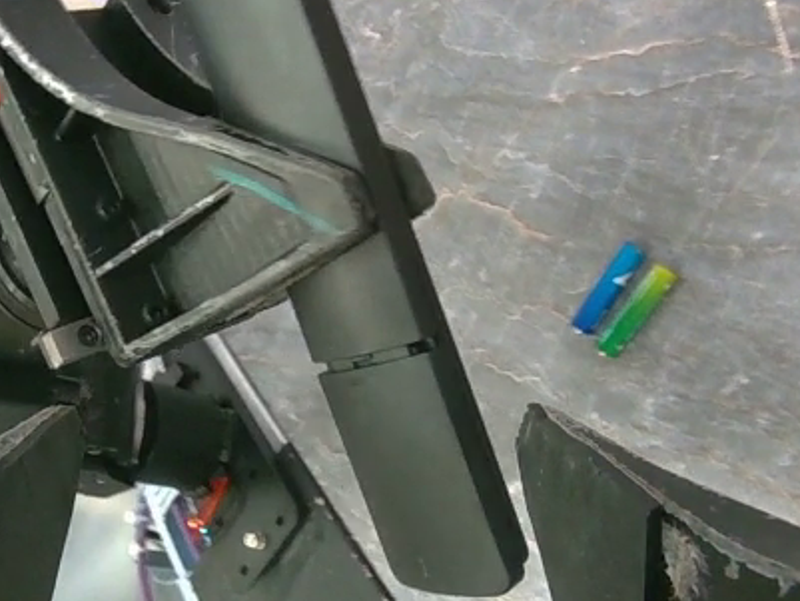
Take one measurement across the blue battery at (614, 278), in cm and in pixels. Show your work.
True size ~ 4.2 cm
Opposite edges: (579, 330), (637, 246)
Apparent size = sqrt((637 - 579)**2 + (330 - 246)**2) = 102 px
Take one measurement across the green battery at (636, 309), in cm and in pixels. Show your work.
True size ~ 4.3 cm
Opposite edges: (604, 354), (667, 268)
Apparent size = sqrt((667 - 604)**2 + (354 - 268)**2) = 107 px
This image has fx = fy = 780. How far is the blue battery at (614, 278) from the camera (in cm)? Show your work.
Depth = focal length * true size / apparent size = 780 * 4.2 / 102 = 32.1 cm
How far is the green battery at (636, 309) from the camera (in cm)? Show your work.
Depth = focal length * true size / apparent size = 780 * 4.3 / 107 = 31.3 cm
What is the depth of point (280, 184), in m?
0.161
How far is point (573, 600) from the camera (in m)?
0.120
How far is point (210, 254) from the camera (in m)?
0.186
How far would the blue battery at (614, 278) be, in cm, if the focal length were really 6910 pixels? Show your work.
Depth = focal length * true size / apparent size = 6910 * 4.2 / 102 = 284.5 cm
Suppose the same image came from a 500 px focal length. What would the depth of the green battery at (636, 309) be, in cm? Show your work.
Depth = focal length * true size / apparent size = 500 * 4.3 / 107 = 20.1 cm
